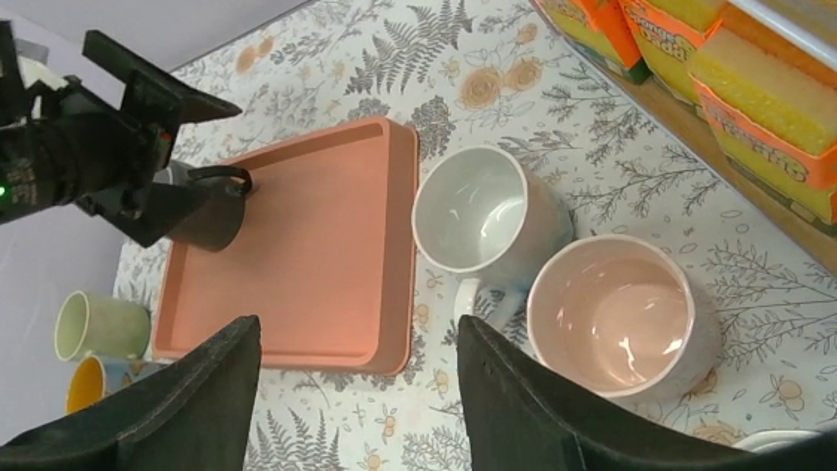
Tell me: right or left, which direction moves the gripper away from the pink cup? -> Left.
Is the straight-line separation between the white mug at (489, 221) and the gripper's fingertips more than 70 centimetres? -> No.
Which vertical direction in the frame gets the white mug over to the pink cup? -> Down.
